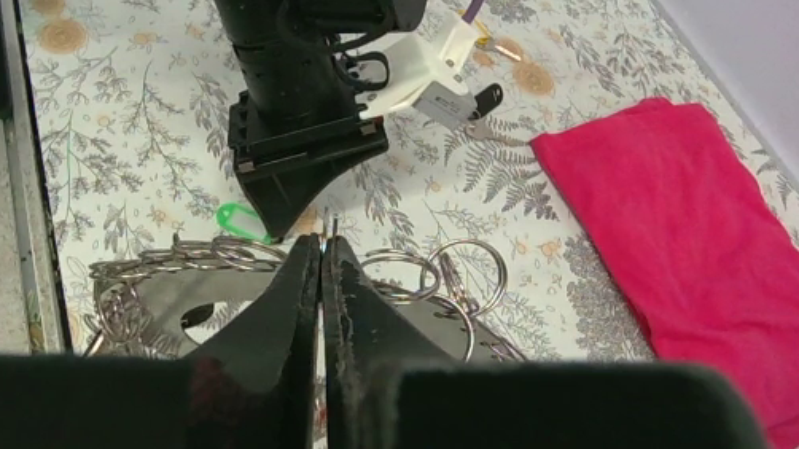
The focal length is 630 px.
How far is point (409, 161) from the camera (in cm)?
54.6
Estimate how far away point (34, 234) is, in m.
0.44
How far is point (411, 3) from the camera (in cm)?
30.2
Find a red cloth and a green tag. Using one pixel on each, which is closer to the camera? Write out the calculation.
Red cloth: pixel (712, 274), depth ≈ 53.4 cm
Green tag: pixel (237, 218), depth ≈ 47.8 cm
Comparison: 47.8 < 53.4
Answer: green tag
